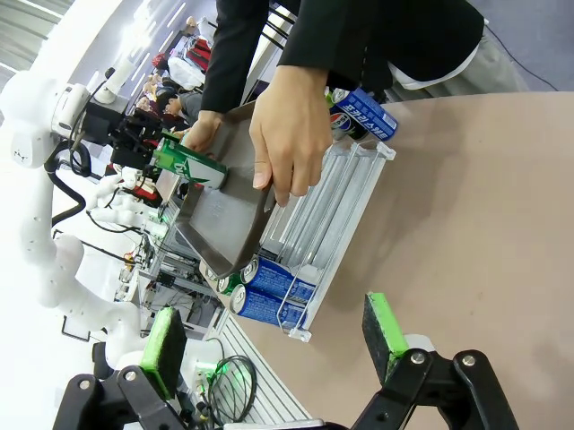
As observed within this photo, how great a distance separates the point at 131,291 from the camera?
2.202 meters

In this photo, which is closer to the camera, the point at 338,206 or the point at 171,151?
the point at 171,151

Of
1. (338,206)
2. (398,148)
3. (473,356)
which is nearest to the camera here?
(473,356)

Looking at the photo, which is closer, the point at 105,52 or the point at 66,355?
the point at 66,355

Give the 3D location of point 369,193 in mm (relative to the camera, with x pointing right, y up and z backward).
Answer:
(148, 51, -574)

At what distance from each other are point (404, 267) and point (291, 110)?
10.87 inches

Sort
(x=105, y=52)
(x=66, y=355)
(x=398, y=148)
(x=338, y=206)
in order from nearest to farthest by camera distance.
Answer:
(x=398, y=148) < (x=338, y=206) < (x=66, y=355) < (x=105, y=52)

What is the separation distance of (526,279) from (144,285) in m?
2.586

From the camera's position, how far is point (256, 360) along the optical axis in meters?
0.897

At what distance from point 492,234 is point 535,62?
1573mm

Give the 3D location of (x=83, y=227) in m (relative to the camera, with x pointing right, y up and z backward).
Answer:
(-1.809, -0.058, -2.496)

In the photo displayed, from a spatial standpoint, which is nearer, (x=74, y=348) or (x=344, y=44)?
(x=344, y=44)

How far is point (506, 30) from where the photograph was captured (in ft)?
4.556

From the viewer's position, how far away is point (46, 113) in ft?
1.285

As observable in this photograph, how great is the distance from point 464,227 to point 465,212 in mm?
22

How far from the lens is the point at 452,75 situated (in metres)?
0.602

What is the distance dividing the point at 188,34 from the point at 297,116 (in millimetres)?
4613

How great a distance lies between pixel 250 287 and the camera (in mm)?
523

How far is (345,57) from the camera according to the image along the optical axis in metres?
0.340

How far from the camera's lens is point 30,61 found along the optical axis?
267.5cm

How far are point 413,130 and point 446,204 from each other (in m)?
0.182

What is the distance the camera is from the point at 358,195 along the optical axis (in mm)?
594

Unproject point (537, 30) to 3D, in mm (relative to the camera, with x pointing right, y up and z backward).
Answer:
(1415, 1084, -1193)
